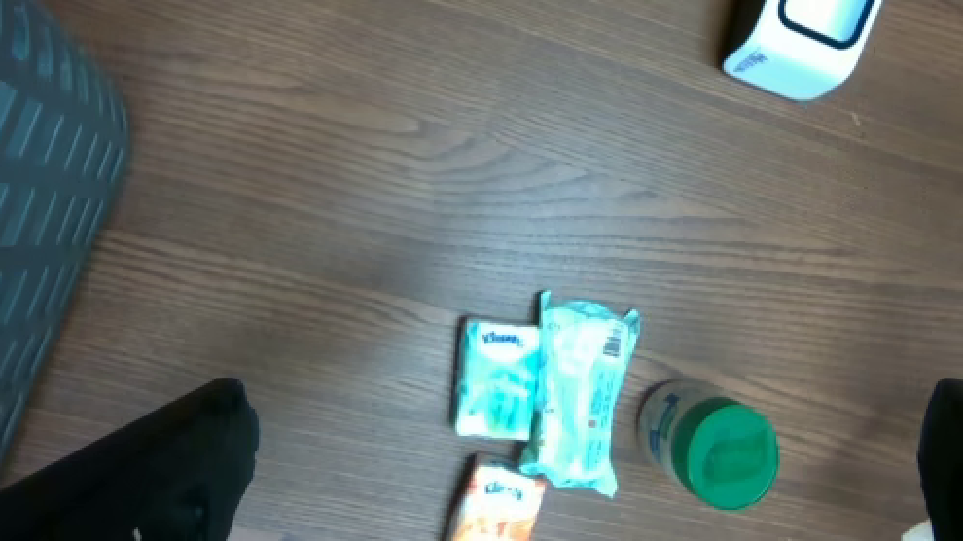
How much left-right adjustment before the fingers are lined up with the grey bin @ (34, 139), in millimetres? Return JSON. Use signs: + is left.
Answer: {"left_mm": 224}
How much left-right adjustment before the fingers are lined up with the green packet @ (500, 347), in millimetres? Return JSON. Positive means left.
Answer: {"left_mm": 40}
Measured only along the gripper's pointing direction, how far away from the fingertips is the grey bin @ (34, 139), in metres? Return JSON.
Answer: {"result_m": 0.18}
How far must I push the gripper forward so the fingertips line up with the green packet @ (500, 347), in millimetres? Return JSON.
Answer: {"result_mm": 261}
